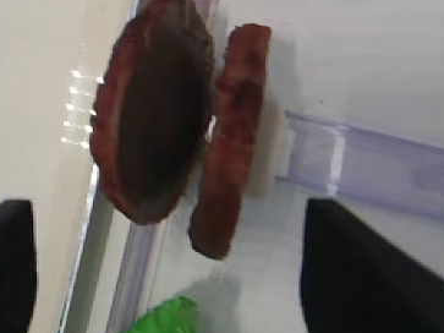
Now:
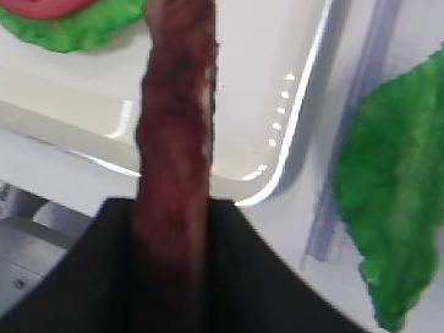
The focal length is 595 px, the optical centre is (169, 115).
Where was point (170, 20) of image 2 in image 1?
moved
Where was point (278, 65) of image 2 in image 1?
hidden
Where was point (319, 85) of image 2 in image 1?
[83, 312]
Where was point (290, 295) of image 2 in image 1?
on the gripper
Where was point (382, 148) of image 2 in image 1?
out of view
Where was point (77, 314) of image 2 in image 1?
on the gripper
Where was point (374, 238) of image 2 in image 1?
out of view
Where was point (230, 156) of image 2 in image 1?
out of view
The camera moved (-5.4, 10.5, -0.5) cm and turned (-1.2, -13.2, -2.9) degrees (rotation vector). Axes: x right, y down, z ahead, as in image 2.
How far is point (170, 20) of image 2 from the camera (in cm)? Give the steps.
In image 1: it moved, so can't triangulate
Depth by eye ≈ 11.2 cm
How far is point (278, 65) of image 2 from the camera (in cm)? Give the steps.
In image 1: hidden, so can't triangulate
Depth by eye ≈ 30.7 cm
